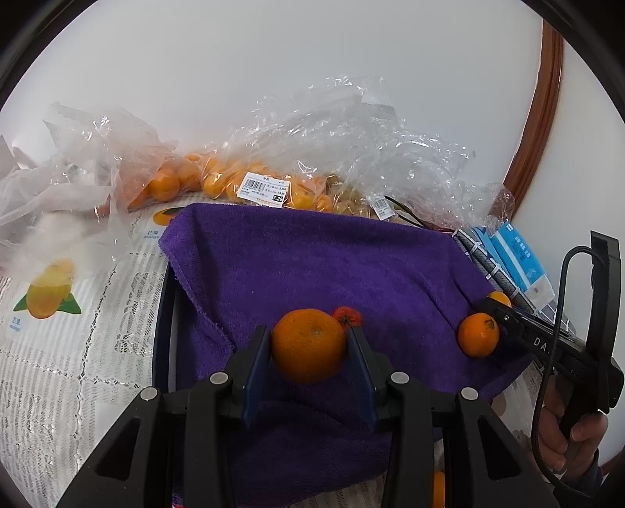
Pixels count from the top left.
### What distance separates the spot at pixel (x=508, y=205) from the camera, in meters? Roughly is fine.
0.40 m

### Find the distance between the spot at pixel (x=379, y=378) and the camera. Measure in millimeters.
75 mm

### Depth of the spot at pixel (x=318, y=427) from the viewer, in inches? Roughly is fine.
4 in

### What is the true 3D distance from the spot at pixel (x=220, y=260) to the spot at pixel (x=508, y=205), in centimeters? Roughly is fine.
59 cm

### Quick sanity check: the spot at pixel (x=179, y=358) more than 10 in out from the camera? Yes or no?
No

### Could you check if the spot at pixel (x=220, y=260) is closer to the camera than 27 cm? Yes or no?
Yes

